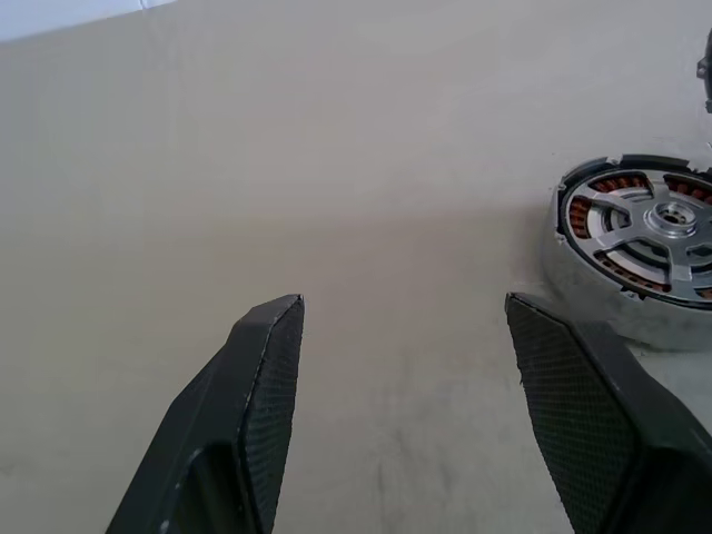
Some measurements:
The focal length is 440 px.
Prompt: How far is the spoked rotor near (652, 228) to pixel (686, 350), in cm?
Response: They're about 5 centimetres apart.

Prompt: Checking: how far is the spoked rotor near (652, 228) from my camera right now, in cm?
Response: The depth is 18 centimetres.

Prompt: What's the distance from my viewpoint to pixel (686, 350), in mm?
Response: Estimated at 172 millimetres.

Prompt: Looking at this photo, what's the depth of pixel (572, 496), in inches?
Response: Around 3 inches.

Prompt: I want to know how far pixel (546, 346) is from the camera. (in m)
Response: Its depth is about 0.08 metres.

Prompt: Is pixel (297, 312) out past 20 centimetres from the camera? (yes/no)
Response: no

